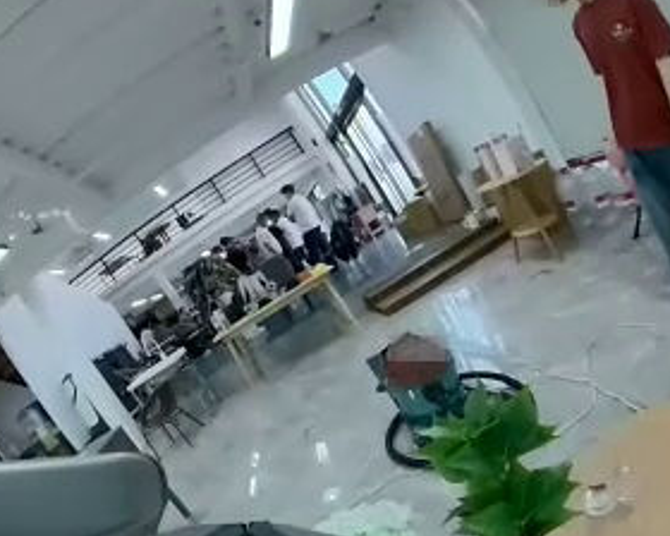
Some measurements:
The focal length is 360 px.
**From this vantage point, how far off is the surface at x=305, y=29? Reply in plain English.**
The surface at x=305, y=29 sits 3.54 m from the camera.

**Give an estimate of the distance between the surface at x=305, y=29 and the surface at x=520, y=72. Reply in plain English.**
In the real scene, the surface at x=305, y=29 and the surface at x=520, y=72 are separated by 2.08 m, point to point.

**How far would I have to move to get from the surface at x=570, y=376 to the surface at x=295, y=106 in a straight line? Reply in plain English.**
From the surface at x=570, y=376 to the surface at x=295, y=106 it is 5.30 m.

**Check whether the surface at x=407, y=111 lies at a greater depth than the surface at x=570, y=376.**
yes

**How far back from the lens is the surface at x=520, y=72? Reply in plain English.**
The surface at x=520, y=72 is at a depth of 3.25 m.

